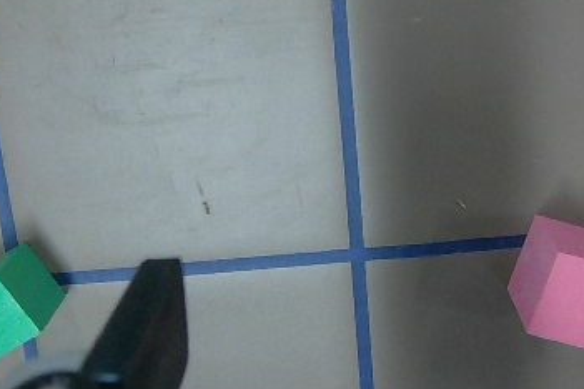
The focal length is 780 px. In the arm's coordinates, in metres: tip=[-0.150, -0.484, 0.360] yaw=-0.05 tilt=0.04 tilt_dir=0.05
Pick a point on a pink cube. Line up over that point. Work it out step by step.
Pink cube: at (574, 285)
Going straight down, the gripper lands at: (367, 31)
Gap right in the image ≈ 0.127 m
Gap up in the image ≈ -0.155 m
Image right, in the arm's axes = (cos(yaw), sin(yaw)) = (cos(-0.05), sin(-0.05)) = (0.999, -0.050)
Image up, in the arm's axes = (-sin(yaw), cos(yaw)) = (0.050, 0.999)
Move = gap right · image right + gap up · image up = 0.127 · (0.999, -0.050) + (-0.155) · (0.050, 0.999) = (0.119, -0.161) m
Goal = tip + move = (-0.150, -0.484) + (0.119, -0.161) = (-0.031, -0.645) m
Length of the move = √(0.119² + (-0.161)²) = 0.200 m
Lined up to begin with (within 0.02 m)? 0.200 ≥ 0.02, so no
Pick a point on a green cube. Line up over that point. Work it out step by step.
Green cube: at (9, 300)
Going straight down, the gripper lands at: (367, 31)
Gap right in the image ≈ -0.231 m
Gap up in the image ≈ -0.161 m
Image right, in the arm's axes = (cos(yaw), sin(yaw)) = (cos(-0.05), sin(-0.05)) = (0.999, -0.050)
Image up, in the arm's axes = (-sin(yaw), cos(yaw)) = (0.050, 0.999)
Move = gap right · image right + gap up · image up = -0.231 · (0.999, -0.050) + (-0.161) · (0.050, 0.999) = (-0.239, -0.149) m
Goal = tip + move = (-0.150, -0.484) + (-0.239, -0.149) = (-0.389, -0.633) m
Length of the move = √((-0.239)² + (-0.149)²) = 0.282 m
Lined up to begin with (within 0.02 m)? 0.282 ≥ 0.02, so no
